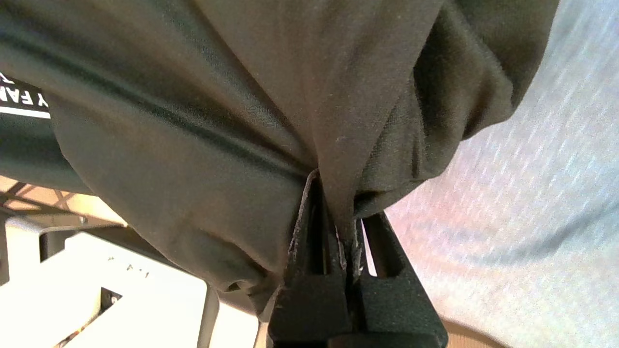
How far off is point [179, 335] from whoever took this picture? 370 millimetres
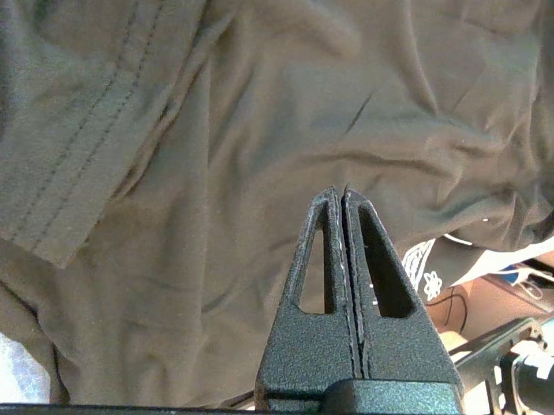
How far off is the garment at pixel [225, 116] from whoever took this picture? 167 millimetres
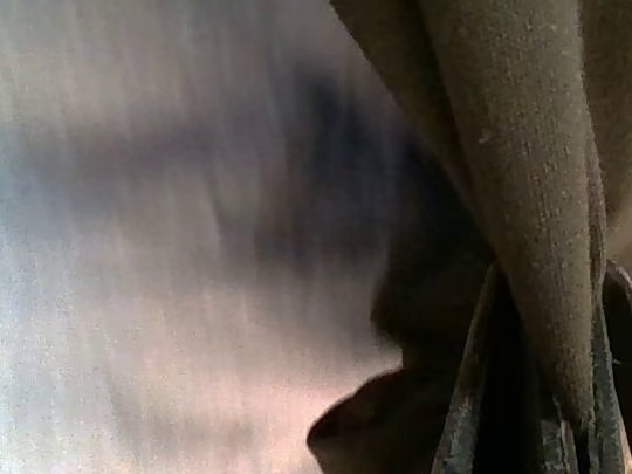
How far off is point [314, 311] from whoever took this picture? 139 millimetres
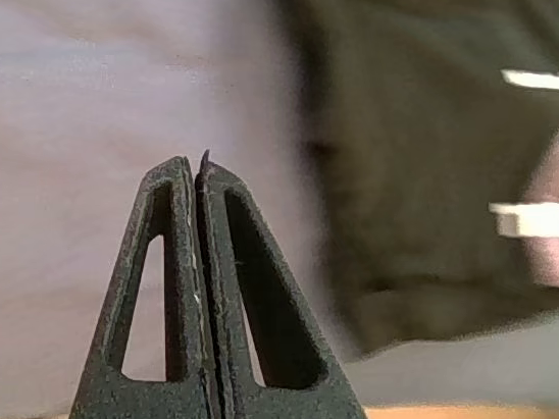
How far off is the garment at pixel [439, 133] from whoever took this picture? 410 millimetres
